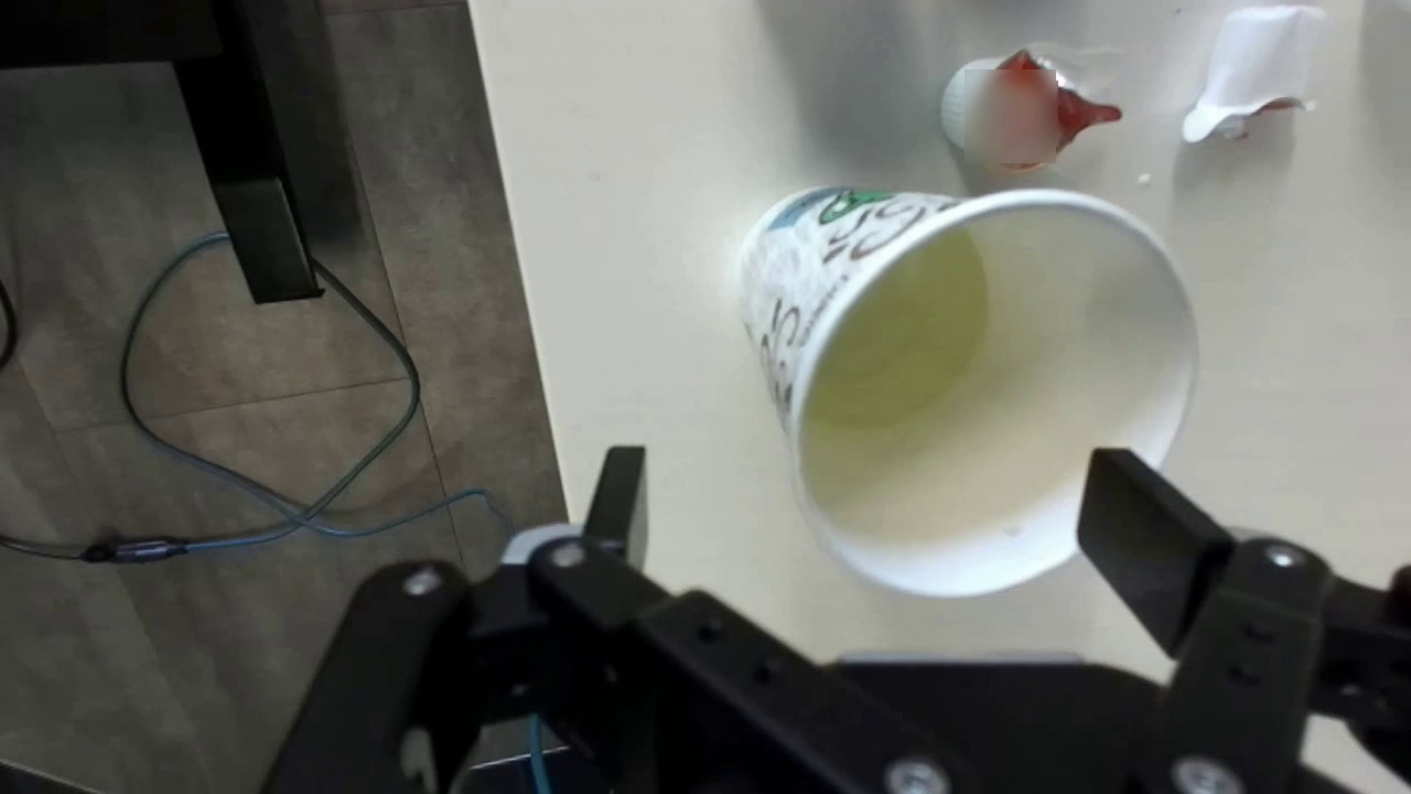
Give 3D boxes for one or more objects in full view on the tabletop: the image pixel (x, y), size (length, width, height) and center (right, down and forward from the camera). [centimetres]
- small creamer cup: [962, 97], [3.1, 1.9, 2.9], [7.9, -8.2, 24.1] cm
- white plastic wrapper: [1262, 58], [4.7, 2.9, 1.8], [17.2, -10.1, 25.7] cm

